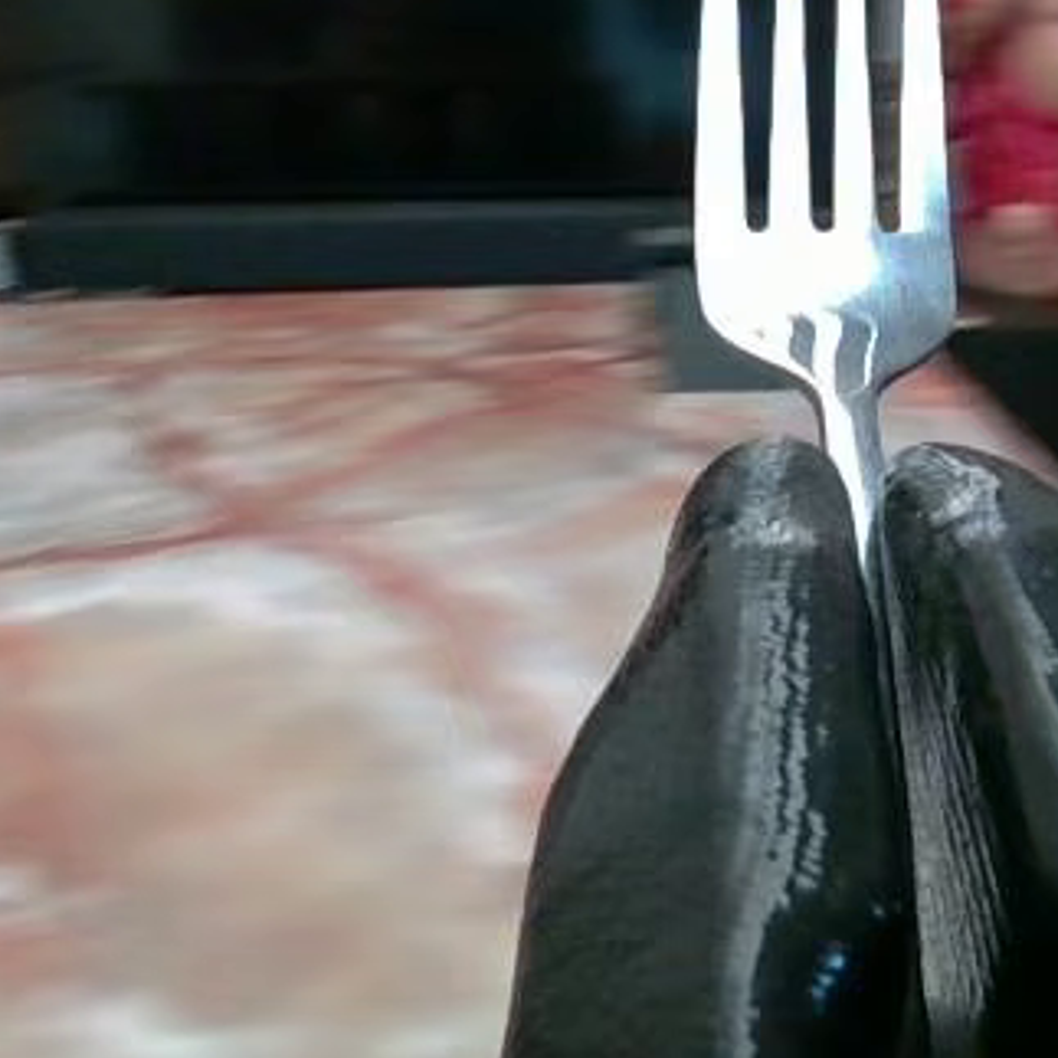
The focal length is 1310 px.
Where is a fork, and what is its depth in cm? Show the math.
Location: (846, 302)
Opposite edges: (694, 246), (946, 233)
Span in the image = sqrt((946 - 694)^2 + (246 - 233)^2) = 252 px
Real span: about 2.3 cm
Distance from the camera = focal length * real span / span in the image = 1310 * 2.3 / 252 = 12.0 cm
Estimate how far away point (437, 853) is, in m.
0.28
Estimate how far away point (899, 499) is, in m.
0.09
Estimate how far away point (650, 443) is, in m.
0.51
